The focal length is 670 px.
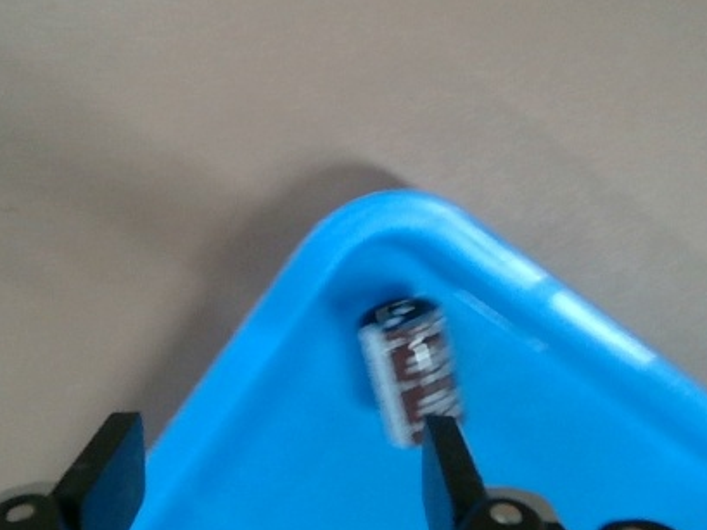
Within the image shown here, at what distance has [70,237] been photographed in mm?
232

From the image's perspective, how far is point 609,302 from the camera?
268mm

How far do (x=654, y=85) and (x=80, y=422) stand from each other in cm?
24.8

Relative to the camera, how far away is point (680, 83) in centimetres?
24.8

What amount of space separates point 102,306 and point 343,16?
0.13 m

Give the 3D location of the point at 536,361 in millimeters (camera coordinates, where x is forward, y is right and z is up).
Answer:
(265, 71, -37)

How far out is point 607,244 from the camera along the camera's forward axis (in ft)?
0.86

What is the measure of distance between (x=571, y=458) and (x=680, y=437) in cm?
4.2

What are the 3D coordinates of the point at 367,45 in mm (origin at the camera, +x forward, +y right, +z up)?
(229, 5, 77)

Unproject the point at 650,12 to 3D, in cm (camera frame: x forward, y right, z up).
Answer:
(24.0, 10.8, 9.2)

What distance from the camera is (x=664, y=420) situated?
0.856ft

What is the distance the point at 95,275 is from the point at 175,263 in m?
0.03

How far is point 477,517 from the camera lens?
0.12 metres

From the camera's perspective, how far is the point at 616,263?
10.41 inches

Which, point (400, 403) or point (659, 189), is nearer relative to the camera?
point (400, 403)

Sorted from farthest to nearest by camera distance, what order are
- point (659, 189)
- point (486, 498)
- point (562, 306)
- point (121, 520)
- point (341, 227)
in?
point (659, 189)
point (562, 306)
point (341, 227)
point (121, 520)
point (486, 498)

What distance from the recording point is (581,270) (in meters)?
0.26

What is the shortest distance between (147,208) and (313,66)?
3.02 inches

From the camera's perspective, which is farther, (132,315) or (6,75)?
(132,315)

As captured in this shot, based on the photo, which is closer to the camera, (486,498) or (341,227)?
(486,498)

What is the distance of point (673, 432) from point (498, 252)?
0.11m

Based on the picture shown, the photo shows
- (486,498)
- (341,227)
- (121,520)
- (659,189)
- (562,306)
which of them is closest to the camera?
(486,498)

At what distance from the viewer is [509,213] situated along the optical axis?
0.25 meters
